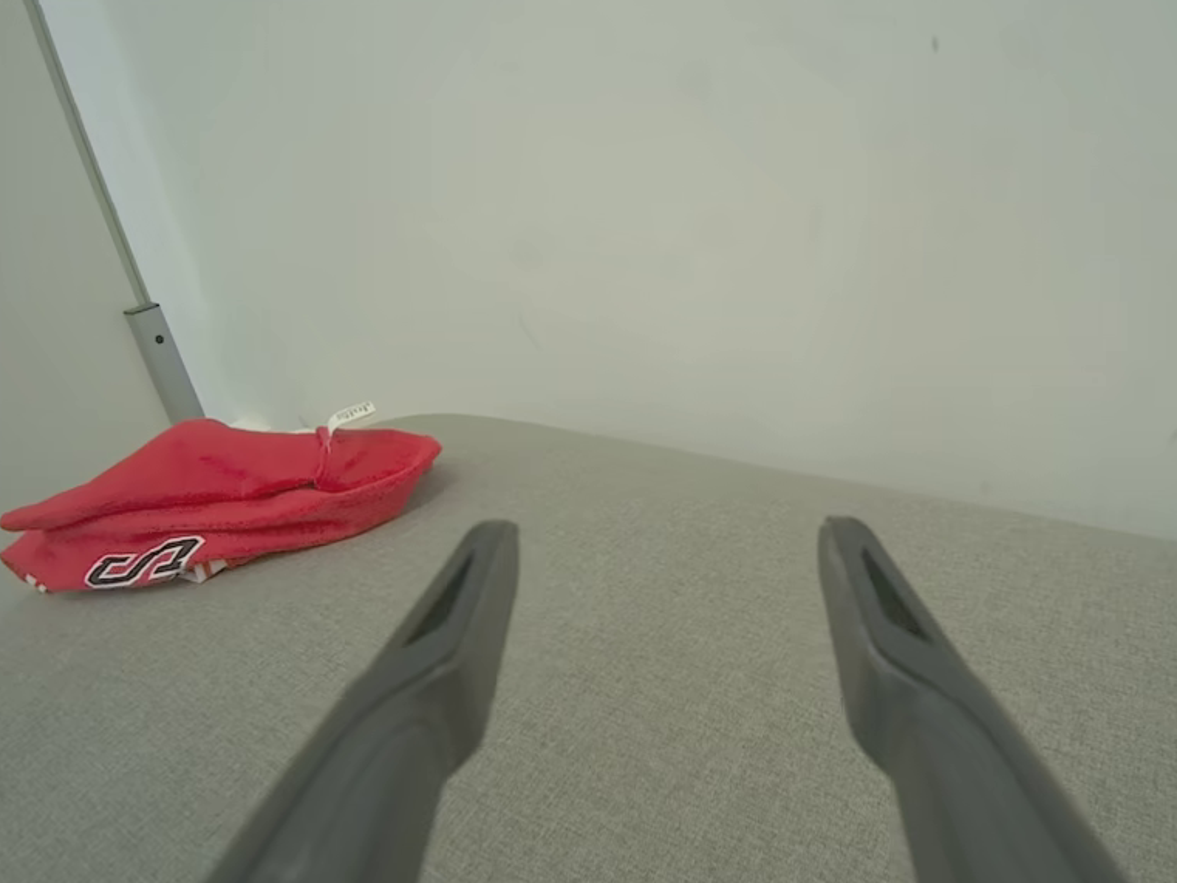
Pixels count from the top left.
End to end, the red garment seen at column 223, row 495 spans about 25.0 cm.
